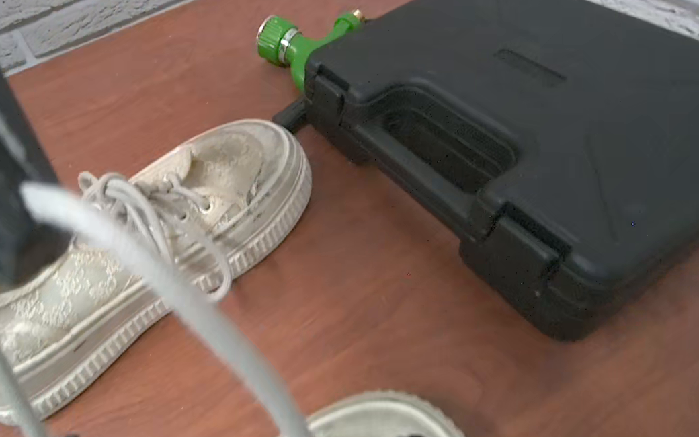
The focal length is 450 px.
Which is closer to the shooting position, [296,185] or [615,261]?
[615,261]

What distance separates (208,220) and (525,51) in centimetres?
22.5

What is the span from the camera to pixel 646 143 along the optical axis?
27.1cm

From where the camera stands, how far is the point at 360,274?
0.941 feet

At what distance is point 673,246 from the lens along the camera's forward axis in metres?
0.24

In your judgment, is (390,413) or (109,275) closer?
(390,413)

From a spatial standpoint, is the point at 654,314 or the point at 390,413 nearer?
the point at 390,413

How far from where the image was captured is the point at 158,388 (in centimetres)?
23.9

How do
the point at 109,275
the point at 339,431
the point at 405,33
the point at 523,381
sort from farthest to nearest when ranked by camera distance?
1. the point at 405,33
2. the point at 523,381
3. the point at 109,275
4. the point at 339,431

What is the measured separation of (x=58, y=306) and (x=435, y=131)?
0.809 ft

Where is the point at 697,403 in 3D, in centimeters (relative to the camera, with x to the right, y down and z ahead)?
(15.2, 7.8, 25.2)

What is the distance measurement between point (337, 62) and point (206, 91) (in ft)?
0.52

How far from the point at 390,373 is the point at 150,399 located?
13.2 cm

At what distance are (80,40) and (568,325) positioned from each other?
2.007 feet

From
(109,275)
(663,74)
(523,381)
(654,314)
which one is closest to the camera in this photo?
(109,275)

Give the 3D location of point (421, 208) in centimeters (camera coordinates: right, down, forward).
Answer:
(4.3, -0.7, 31.7)

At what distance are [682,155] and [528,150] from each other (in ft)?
0.22

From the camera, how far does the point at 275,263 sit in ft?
0.95

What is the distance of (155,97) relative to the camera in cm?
41.1

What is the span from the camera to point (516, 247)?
0.811ft

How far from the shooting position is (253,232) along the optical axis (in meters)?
0.27

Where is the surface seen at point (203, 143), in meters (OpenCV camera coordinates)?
(-0.101, -0.048, 0.298)

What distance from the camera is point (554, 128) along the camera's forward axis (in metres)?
0.28
